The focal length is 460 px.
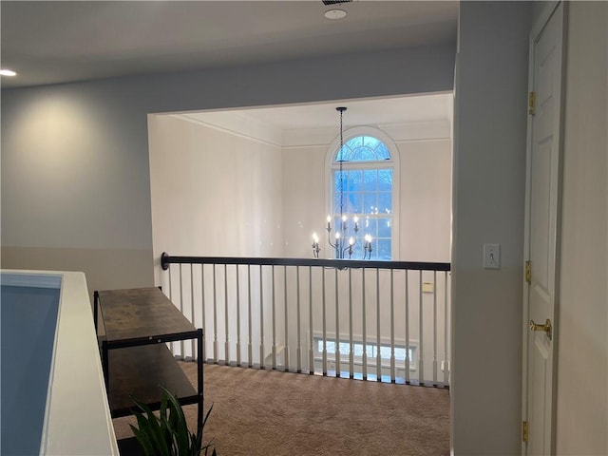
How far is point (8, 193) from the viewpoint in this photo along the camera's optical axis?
14.1 ft

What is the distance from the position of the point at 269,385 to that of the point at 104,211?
82.9 inches

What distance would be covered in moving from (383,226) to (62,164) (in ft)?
15.3

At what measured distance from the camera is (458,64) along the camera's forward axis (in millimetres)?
2047

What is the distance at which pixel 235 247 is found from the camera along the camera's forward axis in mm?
5852

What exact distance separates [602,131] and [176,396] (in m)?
1.88

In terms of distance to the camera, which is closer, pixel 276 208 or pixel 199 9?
pixel 199 9

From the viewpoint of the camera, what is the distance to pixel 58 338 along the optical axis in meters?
1.48

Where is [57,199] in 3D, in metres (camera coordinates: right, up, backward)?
(-2.25, 0.26, -4.16)

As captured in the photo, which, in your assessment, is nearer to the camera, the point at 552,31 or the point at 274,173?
the point at 552,31

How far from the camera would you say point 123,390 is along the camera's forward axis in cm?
208

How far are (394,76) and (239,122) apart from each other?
9.97 ft

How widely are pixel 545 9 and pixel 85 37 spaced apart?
2591 mm

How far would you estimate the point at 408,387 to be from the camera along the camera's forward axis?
11.0 feet

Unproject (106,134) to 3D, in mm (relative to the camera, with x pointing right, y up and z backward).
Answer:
(-1727, 820, -3986)

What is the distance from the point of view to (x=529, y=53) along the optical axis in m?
1.92

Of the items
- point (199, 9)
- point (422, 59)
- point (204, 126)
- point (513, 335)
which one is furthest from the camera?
point (204, 126)

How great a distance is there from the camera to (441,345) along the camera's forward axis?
6.43 meters

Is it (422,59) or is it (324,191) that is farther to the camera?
(324,191)

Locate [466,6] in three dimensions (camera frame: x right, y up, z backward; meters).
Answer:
(0.71, 0.97, -1.98)

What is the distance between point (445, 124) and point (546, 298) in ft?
17.9

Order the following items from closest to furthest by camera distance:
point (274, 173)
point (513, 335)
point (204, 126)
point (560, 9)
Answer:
point (560, 9)
point (513, 335)
point (204, 126)
point (274, 173)

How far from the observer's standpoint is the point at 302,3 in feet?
7.80
